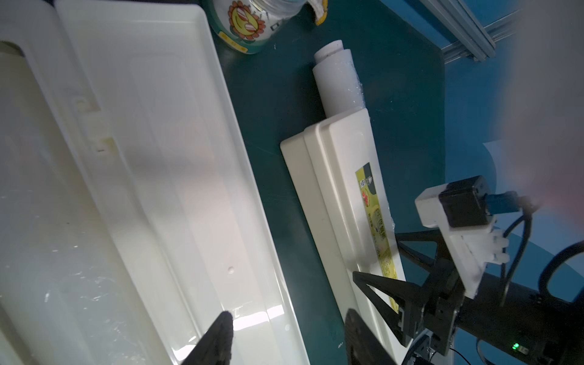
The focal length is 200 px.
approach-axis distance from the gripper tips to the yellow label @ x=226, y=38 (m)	0.201
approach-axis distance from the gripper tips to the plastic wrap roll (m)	0.227
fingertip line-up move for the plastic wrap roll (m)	0.065 to the right, then 0.087 up
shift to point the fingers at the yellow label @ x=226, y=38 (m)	0.066 to the left, then 0.130 up
